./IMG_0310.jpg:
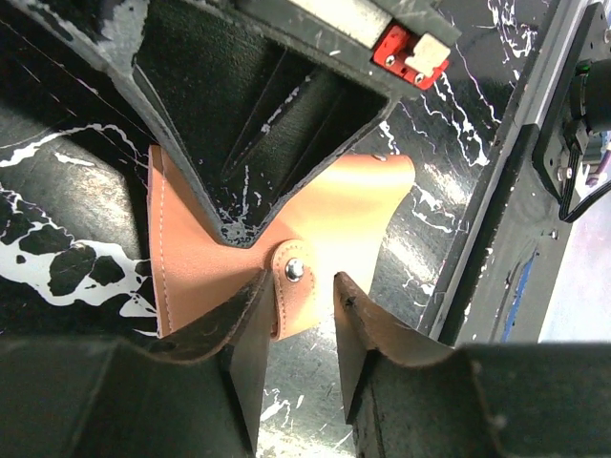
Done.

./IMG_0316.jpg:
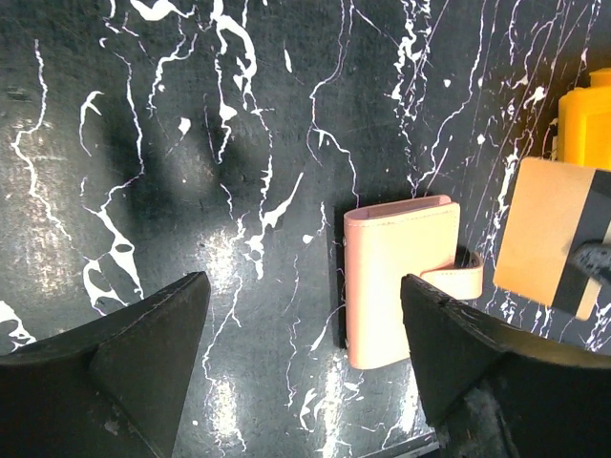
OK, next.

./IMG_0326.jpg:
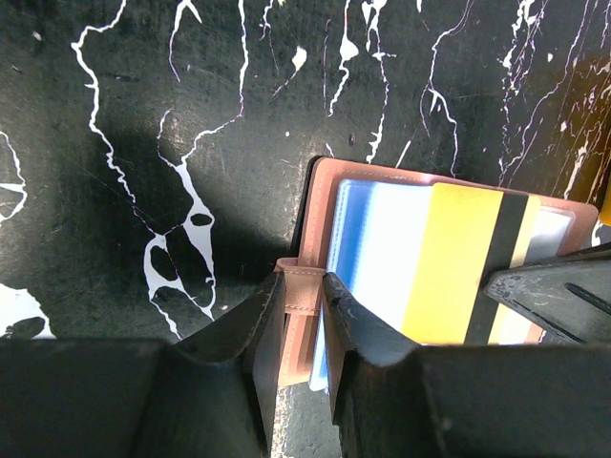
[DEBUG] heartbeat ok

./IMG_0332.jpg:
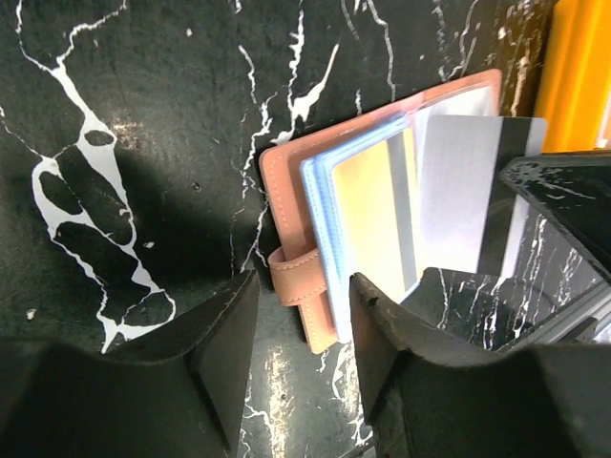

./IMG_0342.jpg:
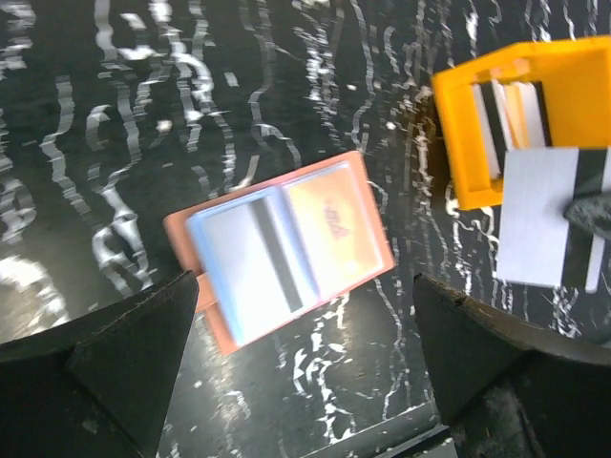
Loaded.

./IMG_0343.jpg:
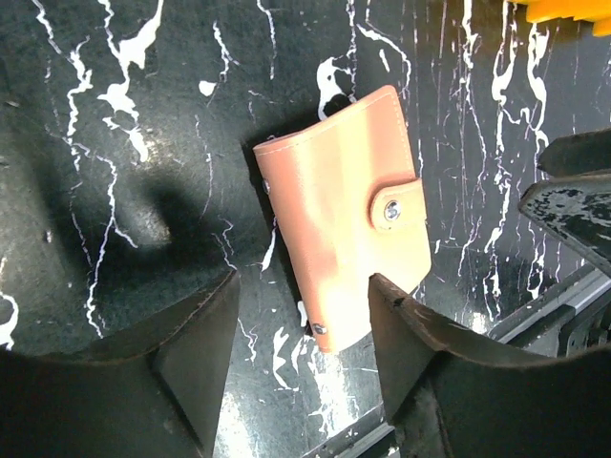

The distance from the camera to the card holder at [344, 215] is 16.0 cm.
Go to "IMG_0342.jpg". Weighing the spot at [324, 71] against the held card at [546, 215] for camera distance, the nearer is the held card at [546, 215].
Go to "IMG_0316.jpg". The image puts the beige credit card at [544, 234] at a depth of 20.9 cm.
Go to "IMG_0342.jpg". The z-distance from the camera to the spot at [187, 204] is 25.2 cm.
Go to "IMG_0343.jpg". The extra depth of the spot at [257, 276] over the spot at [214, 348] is 5.8 cm.
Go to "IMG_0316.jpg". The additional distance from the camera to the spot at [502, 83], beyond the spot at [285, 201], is 3.4 cm.
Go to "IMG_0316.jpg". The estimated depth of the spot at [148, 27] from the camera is 15.5 cm.
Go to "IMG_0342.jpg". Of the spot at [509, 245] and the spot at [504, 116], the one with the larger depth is the spot at [504, 116].
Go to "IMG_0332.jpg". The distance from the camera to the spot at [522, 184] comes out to 17.8 cm.
